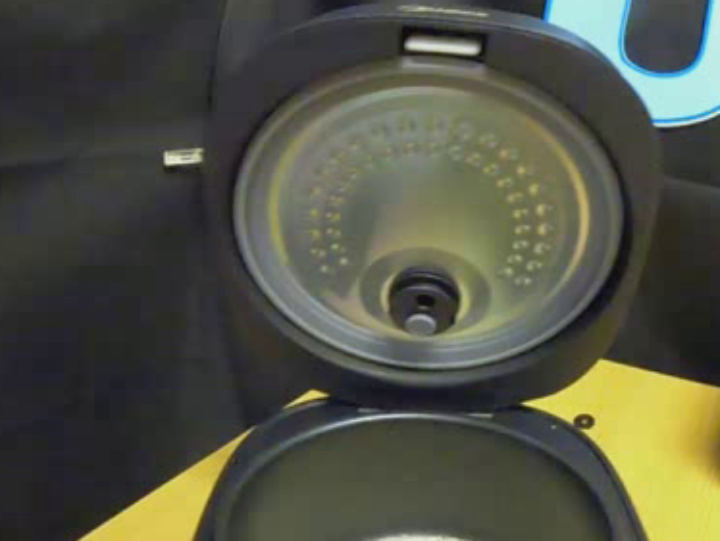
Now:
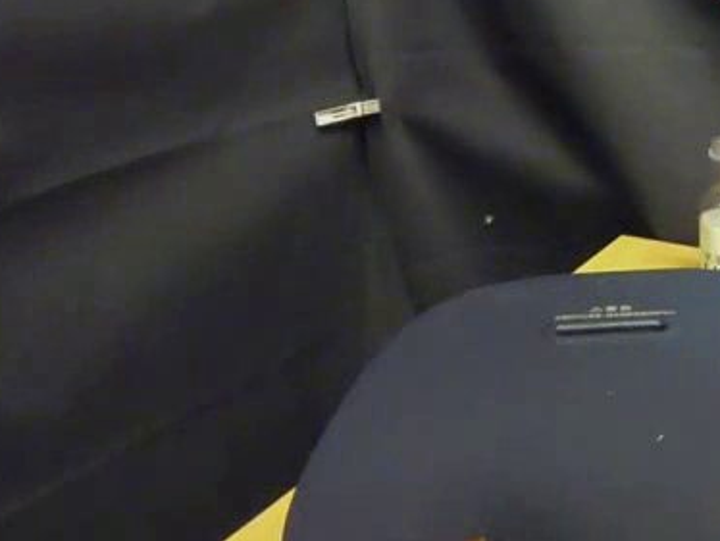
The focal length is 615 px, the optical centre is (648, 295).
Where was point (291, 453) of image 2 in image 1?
[105, 484]
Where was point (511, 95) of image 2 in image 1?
hidden
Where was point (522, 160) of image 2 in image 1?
hidden
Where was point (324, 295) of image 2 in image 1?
[144, 334]
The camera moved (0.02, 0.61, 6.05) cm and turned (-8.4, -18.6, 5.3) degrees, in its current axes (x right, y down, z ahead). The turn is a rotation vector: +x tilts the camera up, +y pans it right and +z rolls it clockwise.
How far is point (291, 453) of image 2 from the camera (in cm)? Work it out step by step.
Same point in image 1: (105, 484)
Lens distortion: too large to triangulate
Estimated depth ≈ 79.6 cm
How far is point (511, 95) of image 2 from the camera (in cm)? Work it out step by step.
Same point in image 1: hidden, so can't triangulate
Estimated depth ≈ 76.7 cm
